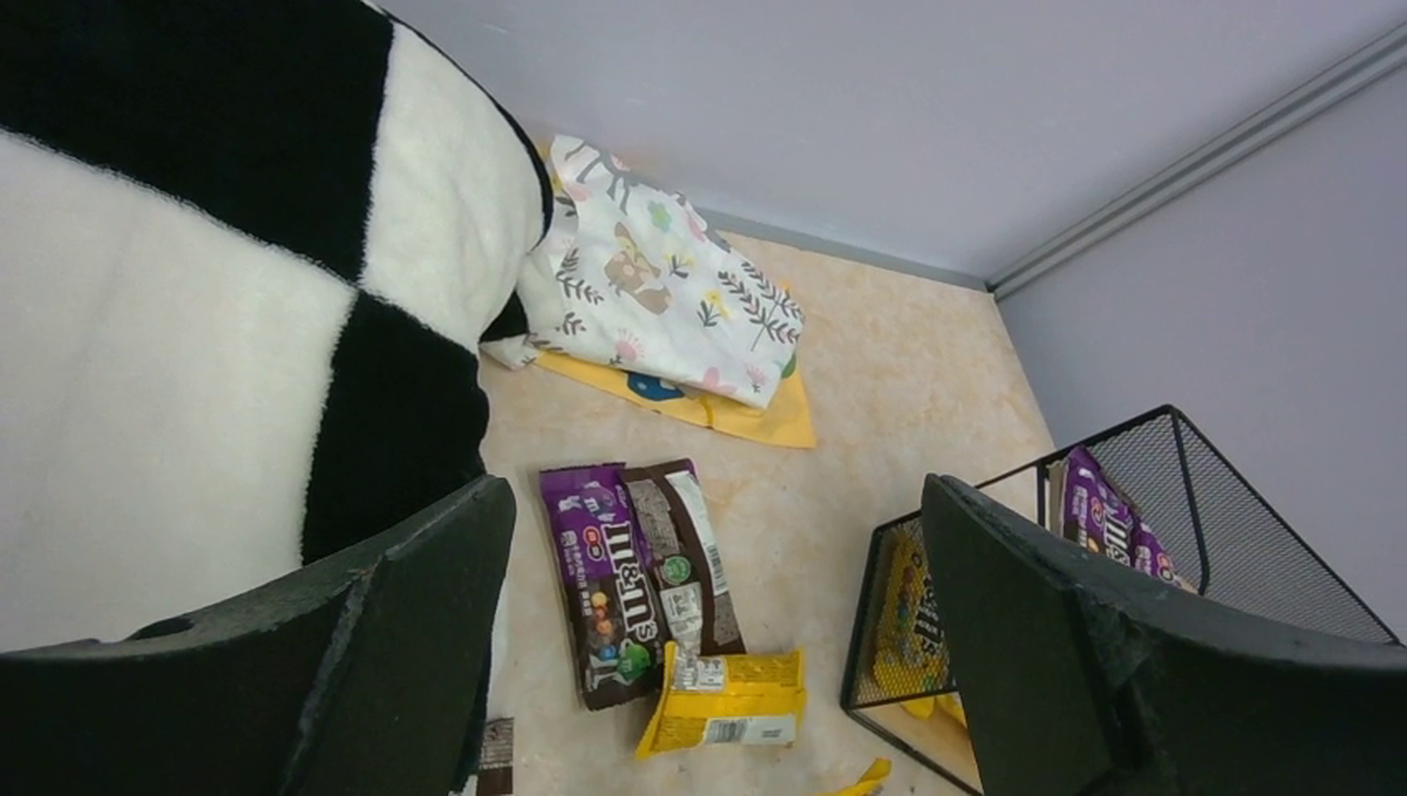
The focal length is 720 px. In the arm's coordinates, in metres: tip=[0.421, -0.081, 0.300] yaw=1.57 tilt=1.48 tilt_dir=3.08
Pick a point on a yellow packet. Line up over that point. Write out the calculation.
Yellow packet: at (735, 695)
Where the gripper would land: (386, 703)
Error right in the picture: about 0.191 m
Error up in the picture: about 0.022 m
Picture right, in the arm's axes = (cos(yaw), sin(yaw)) = (cos(1.57), sin(1.57)) = (0.001, 1.000)
Picture up, in the arm's axes = (-sin(yaw), cos(yaw)) = (-1.000, 0.001)
Move = error right * picture right + error up * picture up = 0.191 * (0.001, 1.000) + 0.022 * (-1.000, 0.001) = (-0.022, 0.191) m
Goal = tip + move = (0.421, -0.081) + (-0.022, 0.191) = (0.399, 0.110) m
Distance to move = sqrt((-0.022)^2 + 0.191^2) = 0.192 m
Lined up before moving (within 0.02 m)? 0.192 >= 0.02, so no
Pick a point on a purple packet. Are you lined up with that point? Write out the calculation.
Purple packet: at (598, 539)
Where the gripper would land: (386, 703)
Error right in the picture: about 0.094 m
Error up in the picture: about 0.100 m
Picture right, in the arm's axes = (cos(yaw), sin(yaw)) = (cos(1.57), sin(1.57)) = (0.001, 1.000)
Picture up, in the arm's axes = (-sin(yaw), cos(yaw)) = (-1.000, 0.001)
Move = error right * picture right + error up * picture up = 0.094 * (0.001, 1.000) + 0.100 * (-1.000, 0.001) = (-0.100, 0.094) m
Goal = tip + move = (0.421, -0.081) + (-0.100, 0.094) = (0.321, 0.013) m
Distance to move = sqrt((-0.100)^2 + 0.094^2) = 0.137 m
Lined up (within 0.02 m)? 0.137 >= 0.02, so no
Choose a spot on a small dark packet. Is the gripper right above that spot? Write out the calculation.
Small dark packet: at (666, 496)
Where the gripper would land: (386, 703)
Error right in the picture: about 0.136 m
Error up in the picture: about 0.137 m
Picture right, in the arm's axes = (cos(yaw), sin(yaw)) = (cos(1.57), sin(1.57)) = (0.001, 1.000)
Picture up, in the arm's axes = (-sin(yaw), cos(yaw)) = (-1.000, 0.001)
Move = error right * picture right + error up * picture up = 0.136 * (0.001, 1.000) + 0.137 * (-1.000, 0.001) = (-0.137, 0.136) m
Goal = tip + move = (0.421, -0.081) + (-0.137, 0.136) = (0.284, 0.055) m
Distance to move = sqrt((-0.137)^2 + 0.136^2) = 0.193 m
Lined up (within 0.02 m)? 0.193 >= 0.02, so no
